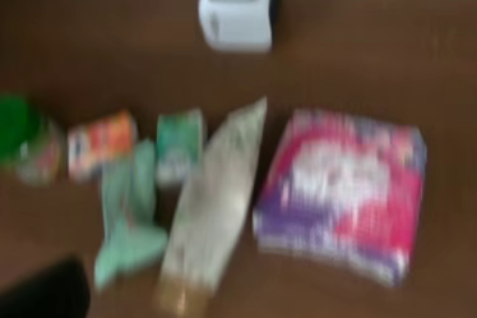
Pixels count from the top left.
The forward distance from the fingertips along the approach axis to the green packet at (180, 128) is 34 cm.
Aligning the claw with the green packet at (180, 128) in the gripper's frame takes 12 cm to the left and 12 cm down.
